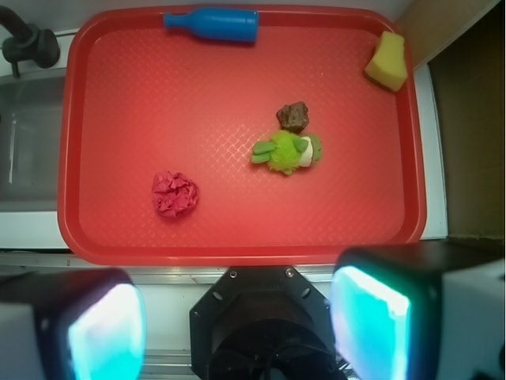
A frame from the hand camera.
[INFO] the red paper at (175, 193) to the green plush at (285, 152) dist: 119 mm
[INFO] the red paper at (175, 193) measured width: 47 mm
[INFO] the green plush at (285, 152) depth (from camera): 262 mm
